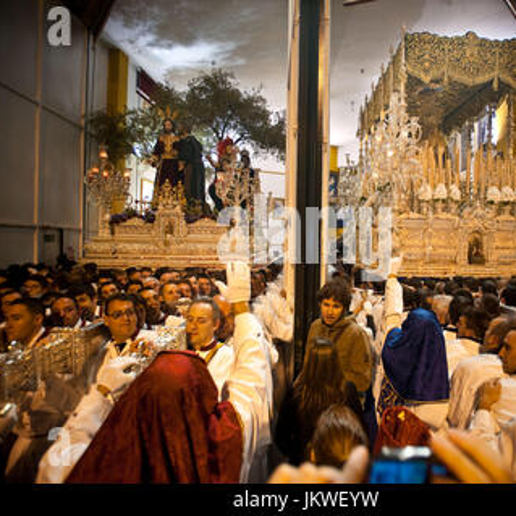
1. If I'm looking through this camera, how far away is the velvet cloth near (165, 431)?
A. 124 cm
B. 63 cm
A
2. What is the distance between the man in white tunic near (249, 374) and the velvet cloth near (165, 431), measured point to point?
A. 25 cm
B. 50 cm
B
